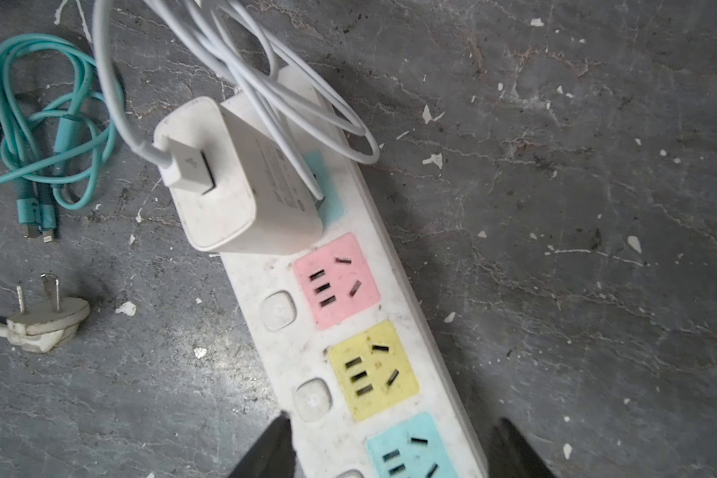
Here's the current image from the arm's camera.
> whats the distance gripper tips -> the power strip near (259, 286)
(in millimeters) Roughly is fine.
104
